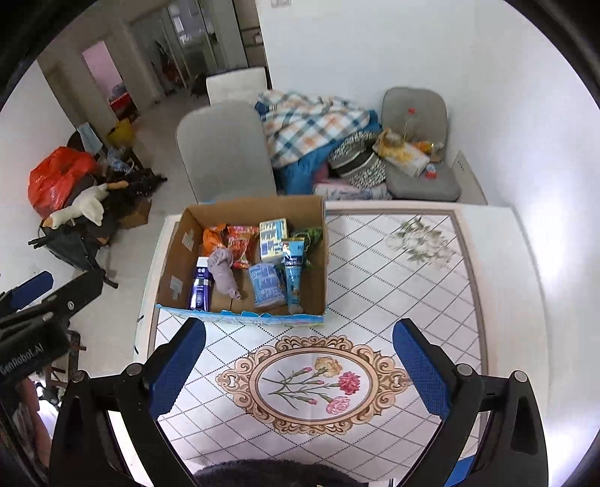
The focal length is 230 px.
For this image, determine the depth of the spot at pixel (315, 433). about 34.8 cm
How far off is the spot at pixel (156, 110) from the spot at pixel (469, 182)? about 443.6 cm
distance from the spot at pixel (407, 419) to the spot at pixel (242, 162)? about 100.7 cm
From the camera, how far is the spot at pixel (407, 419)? about 33.5 cm
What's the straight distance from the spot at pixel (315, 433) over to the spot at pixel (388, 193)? about 103.0 cm
